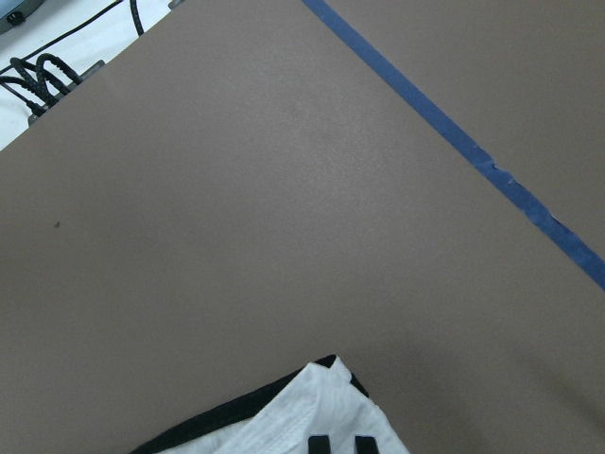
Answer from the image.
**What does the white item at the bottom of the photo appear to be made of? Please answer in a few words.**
Soft woven or knitted fabric

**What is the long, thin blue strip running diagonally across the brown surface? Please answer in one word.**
Tape

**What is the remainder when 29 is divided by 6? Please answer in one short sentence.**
The remainder is 5.

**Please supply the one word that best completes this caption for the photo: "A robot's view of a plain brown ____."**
Table

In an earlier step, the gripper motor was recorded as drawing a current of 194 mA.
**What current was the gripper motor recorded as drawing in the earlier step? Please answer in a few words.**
194 mA

**the depth at the spot at (x=311, y=417)?**
0.185 m.

**Compute the norm of the vector from the spot at (x=311, y=417) to the spot at pixel (x=181, y=229).**
0.130 m.

